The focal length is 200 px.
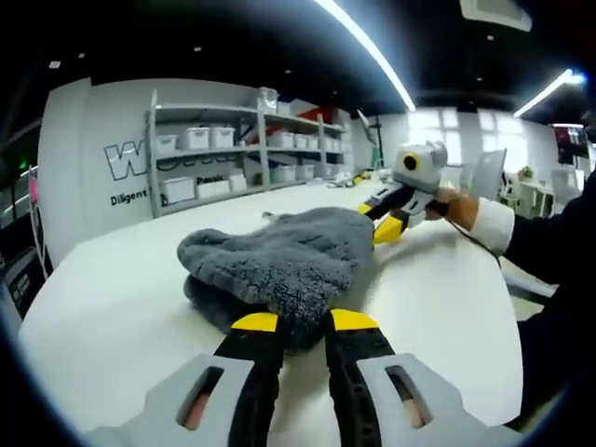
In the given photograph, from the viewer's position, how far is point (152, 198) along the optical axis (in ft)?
6.43

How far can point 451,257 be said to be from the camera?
0.23 metres

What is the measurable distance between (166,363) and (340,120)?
17.851 feet

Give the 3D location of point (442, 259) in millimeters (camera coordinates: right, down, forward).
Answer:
(203, 52, 228)

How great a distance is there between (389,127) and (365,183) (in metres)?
4.99

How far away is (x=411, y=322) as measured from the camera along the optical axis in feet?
0.46

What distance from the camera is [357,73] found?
3177 mm

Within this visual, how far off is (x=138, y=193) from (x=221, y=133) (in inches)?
50.91

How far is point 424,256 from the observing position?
24.8cm

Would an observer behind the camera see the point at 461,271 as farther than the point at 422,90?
No

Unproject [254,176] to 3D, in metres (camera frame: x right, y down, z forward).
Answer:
(-0.777, -0.776, 3.148)

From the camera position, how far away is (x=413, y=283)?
0.19m

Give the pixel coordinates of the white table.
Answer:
(101, 279)

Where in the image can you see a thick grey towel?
(278, 256)

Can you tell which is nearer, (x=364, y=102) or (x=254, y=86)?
(x=254, y=86)

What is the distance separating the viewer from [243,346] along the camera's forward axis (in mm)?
71

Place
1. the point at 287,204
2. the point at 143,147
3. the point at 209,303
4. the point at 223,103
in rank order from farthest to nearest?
1. the point at 223,103
2. the point at 143,147
3. the point at 287,204
4. the point at 209,303

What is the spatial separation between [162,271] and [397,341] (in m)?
0.35

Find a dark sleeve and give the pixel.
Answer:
(559, 251)

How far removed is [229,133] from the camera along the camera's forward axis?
213.1cm
